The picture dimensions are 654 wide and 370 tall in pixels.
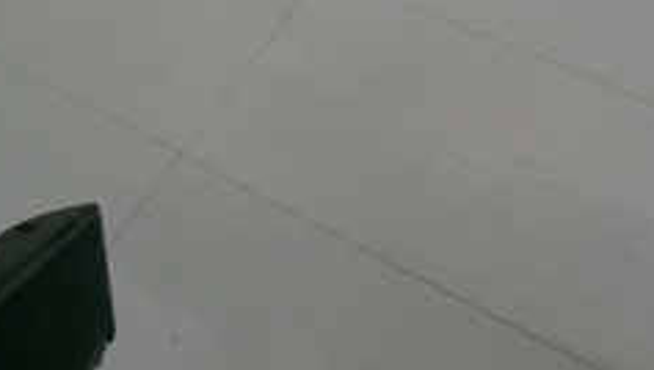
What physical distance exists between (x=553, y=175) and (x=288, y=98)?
9.2 centimetres

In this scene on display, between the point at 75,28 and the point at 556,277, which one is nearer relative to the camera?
the point at 556,277

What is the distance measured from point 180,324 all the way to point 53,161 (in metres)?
0.073

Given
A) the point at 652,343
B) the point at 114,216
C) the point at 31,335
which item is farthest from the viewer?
the point at 114,216

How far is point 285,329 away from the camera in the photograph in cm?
17.3

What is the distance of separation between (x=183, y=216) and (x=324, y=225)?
4.5 cm

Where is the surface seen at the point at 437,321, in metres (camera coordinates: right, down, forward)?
(0.032, 0.040, 0.172)

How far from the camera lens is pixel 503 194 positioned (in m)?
0.189

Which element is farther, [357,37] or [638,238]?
[357,37]

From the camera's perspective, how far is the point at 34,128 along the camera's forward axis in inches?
8.17

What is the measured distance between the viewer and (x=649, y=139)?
195mm

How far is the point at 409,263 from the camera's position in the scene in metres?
0.180

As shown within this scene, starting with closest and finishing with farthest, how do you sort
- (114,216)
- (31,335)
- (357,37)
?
1. (31,335)
2. (114,216)
3. (357,37)

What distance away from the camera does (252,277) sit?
0.181 metres

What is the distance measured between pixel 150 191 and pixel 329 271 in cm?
6.4

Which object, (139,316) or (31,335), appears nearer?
(31,335)

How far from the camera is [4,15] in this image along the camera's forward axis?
0.757 feet

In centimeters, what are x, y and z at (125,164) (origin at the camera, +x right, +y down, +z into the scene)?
(-6.6, -0.7, 20.0)

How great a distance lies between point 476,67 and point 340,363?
0.366ft

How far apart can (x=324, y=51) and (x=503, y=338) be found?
11.5cm

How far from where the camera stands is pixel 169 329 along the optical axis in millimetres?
175

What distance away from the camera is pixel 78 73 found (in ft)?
0.713

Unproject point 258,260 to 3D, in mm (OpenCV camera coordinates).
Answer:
(-21, 23, 183)
